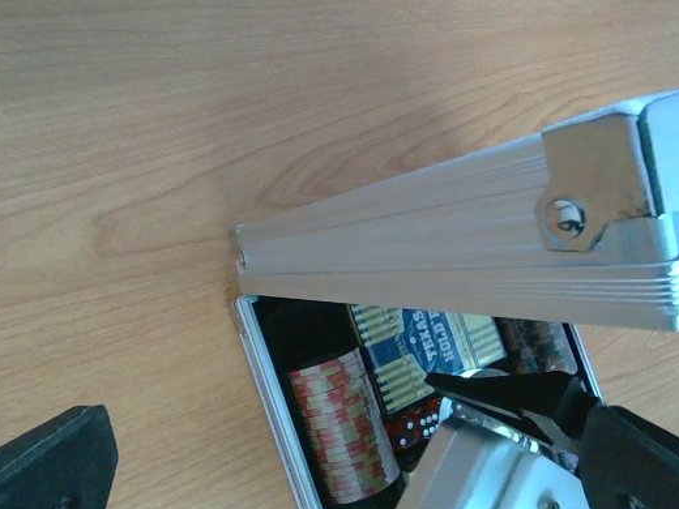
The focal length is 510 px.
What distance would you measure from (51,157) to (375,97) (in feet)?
0.658

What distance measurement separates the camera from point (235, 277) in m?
0.282

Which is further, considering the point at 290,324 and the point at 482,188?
the point at 290,324

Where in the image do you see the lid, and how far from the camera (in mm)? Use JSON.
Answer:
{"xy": [479, 236], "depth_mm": 93}

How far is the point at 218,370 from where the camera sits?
269 millimetres

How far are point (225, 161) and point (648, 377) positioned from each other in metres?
0.369

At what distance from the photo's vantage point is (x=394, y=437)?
11.03 inches

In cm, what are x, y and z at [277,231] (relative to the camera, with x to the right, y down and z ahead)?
(-2.4, -0.9, 19.6)

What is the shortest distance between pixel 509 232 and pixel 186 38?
0.896 feet

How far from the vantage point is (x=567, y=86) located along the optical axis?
0.436 metres

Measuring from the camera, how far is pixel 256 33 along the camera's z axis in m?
0.319

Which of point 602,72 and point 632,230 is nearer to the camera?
point 632,230

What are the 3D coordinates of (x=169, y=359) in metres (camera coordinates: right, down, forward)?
(-0.087, 0.053, 0.260)

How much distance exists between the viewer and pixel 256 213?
0.295 meters

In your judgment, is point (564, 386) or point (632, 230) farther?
point (564, 386)

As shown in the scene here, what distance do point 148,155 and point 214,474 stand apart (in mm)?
170

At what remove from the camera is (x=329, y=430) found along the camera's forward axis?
0.246 metres

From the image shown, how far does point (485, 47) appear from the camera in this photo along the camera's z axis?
1.320 feet
